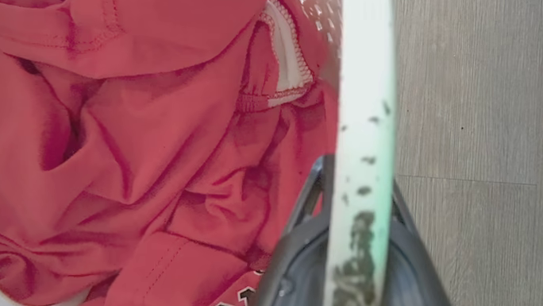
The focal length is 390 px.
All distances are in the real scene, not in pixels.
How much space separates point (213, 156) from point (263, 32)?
0.205ft

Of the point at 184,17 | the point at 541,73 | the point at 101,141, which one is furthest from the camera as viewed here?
the point at 541,73

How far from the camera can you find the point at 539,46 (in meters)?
0.36

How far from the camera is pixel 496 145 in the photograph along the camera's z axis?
381 millimetres

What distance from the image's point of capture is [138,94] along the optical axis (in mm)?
181

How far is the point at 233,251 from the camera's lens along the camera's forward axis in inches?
7.68

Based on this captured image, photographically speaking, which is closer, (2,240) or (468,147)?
(2,240)

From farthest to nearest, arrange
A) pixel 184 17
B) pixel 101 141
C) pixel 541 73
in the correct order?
1. pixel 541 73
2. pixel 101 141
3. pixel 184 17

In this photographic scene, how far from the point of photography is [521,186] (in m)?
0.38

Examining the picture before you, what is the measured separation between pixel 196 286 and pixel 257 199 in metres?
0.04

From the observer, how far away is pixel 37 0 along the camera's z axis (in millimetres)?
187

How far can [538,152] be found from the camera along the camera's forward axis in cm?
36.8

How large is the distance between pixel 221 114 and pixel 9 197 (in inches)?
3.80

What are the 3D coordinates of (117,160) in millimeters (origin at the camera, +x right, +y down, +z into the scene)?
(-67, 3, 191)

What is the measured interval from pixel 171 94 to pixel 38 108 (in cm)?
6.0

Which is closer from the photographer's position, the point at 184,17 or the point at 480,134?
the point at 184,17

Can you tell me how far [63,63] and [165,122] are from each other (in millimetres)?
48

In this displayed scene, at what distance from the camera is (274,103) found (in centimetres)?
18.9

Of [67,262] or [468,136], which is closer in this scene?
[67,262]

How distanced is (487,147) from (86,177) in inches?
14.30

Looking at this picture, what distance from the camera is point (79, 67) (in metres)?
0.18

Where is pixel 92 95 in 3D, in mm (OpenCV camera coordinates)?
(-80, -27, 193)

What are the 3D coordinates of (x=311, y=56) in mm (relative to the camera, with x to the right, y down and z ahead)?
(19, -46, 182)
